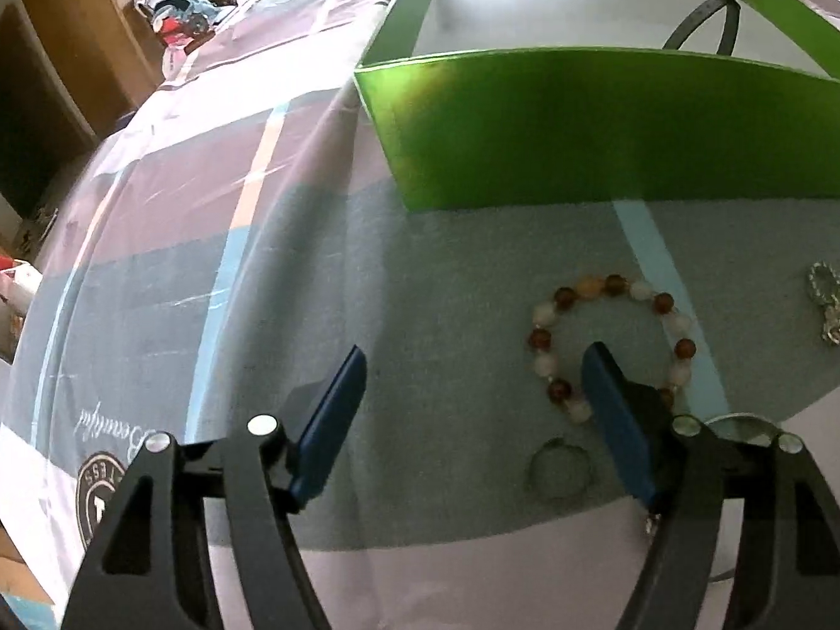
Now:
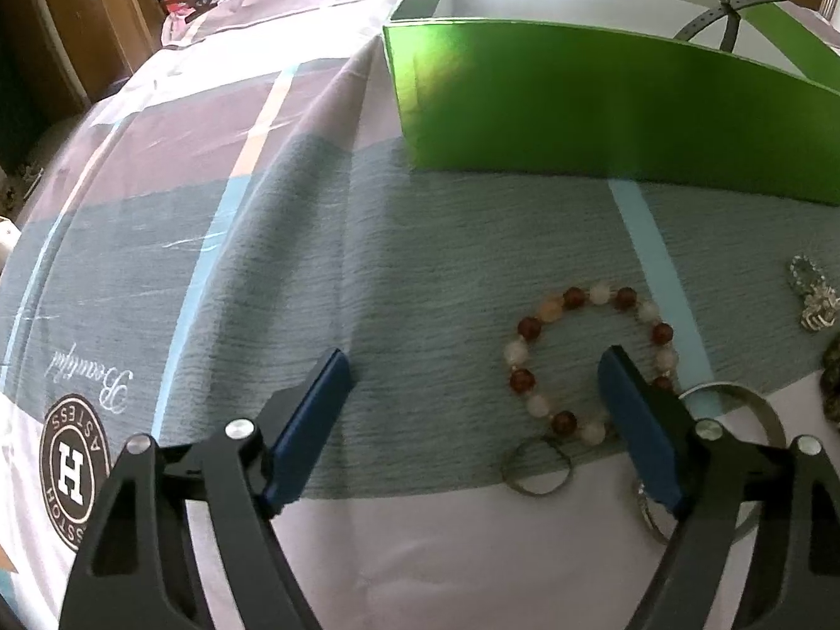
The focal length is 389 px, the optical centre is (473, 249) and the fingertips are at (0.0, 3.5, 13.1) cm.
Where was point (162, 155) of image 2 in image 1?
[164, 207]
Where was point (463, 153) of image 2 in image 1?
[456, 190]
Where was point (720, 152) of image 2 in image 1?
[728, 161]
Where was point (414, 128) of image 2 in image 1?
[403, 171]
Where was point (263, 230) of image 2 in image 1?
[265, 288]
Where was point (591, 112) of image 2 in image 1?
[582, 136]
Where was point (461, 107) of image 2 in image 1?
[446, 146]
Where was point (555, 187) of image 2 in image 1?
[555, 217]
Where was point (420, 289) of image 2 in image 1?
[423, 342]
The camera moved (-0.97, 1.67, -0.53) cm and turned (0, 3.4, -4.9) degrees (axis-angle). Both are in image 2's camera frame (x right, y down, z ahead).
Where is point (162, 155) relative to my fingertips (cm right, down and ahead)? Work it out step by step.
In image 1: (164, 207)
Lens distortion: too large to triangulate
Depth ≈ 20.0 cm
Right of the camera ≈ -21.6 cm
Down from the camera ≈ -6.6 cm
From the fingertips = (right, down, depth) - fingertips = (-21.6, -6.6, 20.0) - (0.0, 3.5, 13.1) = (-21.6, -10.1, 6.9) cm
Is that point where the fingertips would close? no
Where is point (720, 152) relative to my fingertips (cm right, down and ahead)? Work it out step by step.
In image 1: (728, 161)
Lens distortion: too large to triangulate
Depth ≈ 14.8 cm
Right of the camera ≈ 11.4 cm
Down from the camera ≈ -4.5 cm
From the fingertips = (right, down, depth) - fingertips = (11.4, -4.5, 14.8) - (0.0, 3.5, 13.1) = (11.4, -8.0, 1.7) cm
Is that point where the fingertips would close? no
